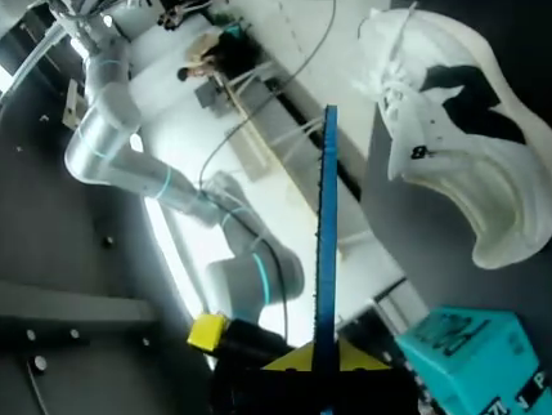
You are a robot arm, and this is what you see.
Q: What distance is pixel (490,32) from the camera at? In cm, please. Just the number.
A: 14.1
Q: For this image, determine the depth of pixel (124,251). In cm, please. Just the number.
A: 339.4
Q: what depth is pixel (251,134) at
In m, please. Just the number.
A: 3.867
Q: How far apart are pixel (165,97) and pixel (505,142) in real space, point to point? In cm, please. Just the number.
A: 524.8
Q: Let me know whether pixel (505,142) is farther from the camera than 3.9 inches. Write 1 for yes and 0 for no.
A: 1
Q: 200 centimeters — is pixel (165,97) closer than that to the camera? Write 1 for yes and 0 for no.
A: 0
